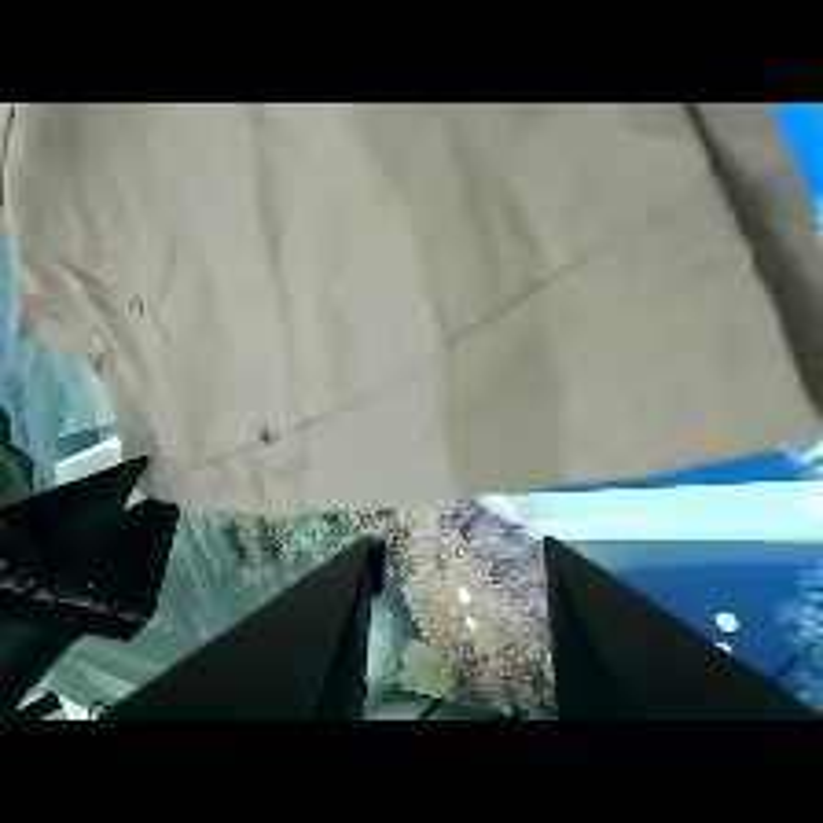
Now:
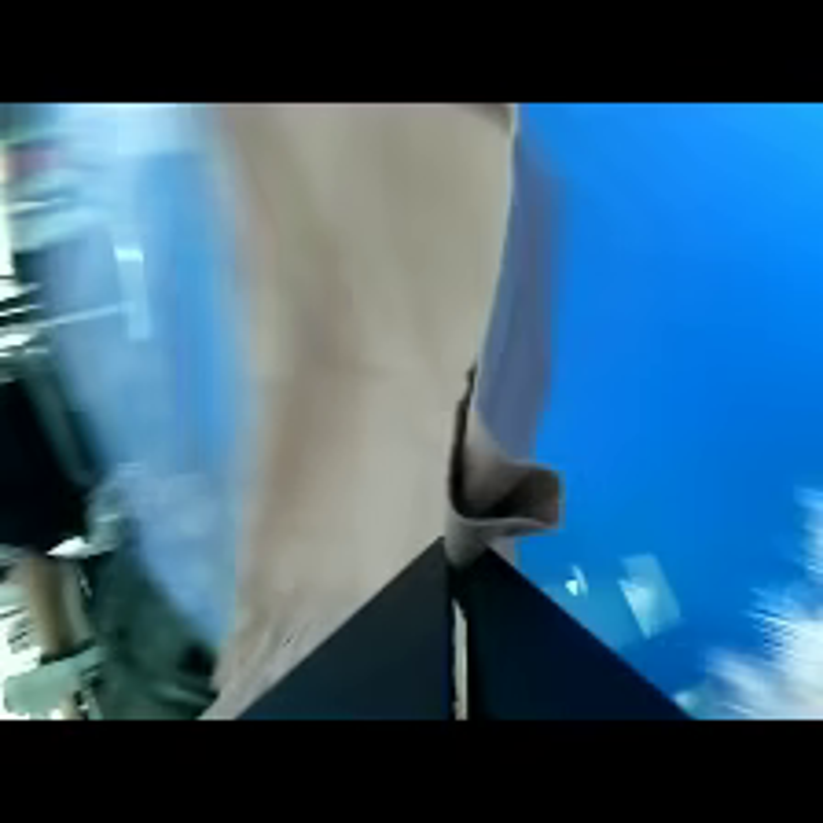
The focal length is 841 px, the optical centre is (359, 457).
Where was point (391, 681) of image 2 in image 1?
on the gripper
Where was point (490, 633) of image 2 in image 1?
on the gripper
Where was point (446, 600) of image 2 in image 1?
on the gripper
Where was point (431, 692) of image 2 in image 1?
on the gripper
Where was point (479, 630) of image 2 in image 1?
on the gripper
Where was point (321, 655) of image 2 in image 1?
on the gripper
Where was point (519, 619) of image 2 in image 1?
on the gripper
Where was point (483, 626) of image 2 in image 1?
on the gripper
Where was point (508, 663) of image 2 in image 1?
on the gripper
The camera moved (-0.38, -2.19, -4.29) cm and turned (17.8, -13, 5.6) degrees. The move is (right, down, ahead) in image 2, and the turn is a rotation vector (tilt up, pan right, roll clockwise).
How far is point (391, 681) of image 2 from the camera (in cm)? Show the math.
Same point in image 1: it moves with the camera, so can't triangulate
Depth ≈ 10.6 cm
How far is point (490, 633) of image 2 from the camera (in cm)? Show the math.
Same point in image 1: it moves with the camera, so can't triangulate
Depth ≈ 12.2 cm
